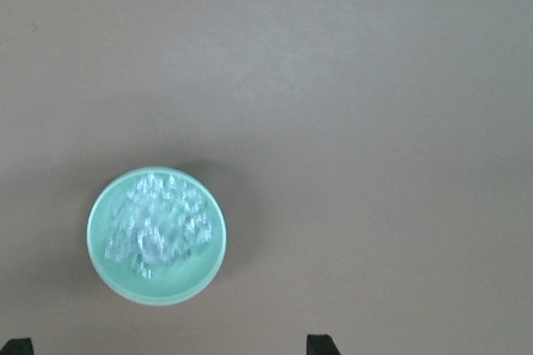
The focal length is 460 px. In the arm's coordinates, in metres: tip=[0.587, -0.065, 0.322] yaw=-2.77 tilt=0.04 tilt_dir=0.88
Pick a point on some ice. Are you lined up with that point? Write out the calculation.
Ice: at (160, 225)
Spot straight below the gripper: (197, 196)
Error right in the image ≈ -0.038 m
Error up in the image ≈ -0.031 m
Image right, in the arm's axes = (cos(yaw), sin(yaw)) = (cos(-2.77), sin(-2.77)) = (-0.932, -0.363)
Image up, in the arm's axes = (-sin(yaw), cos(yaw)) = (0.363, -0.932)
Move = error right × image right + error up × image up = -0.038 × (-0.932, -0.363) + (-0.031) × (0.363, -0.932) = (0.024, 0.043) m
Goal = tip + move = (0.587, -0.065) + (0.024, 0.043) = (0.611, -0.022) m
Distance to move = √(0.024² + 0.043²) = 0.049 m
Lined up (within 0.02 m)? 0.049 ≥ 0.02, so no
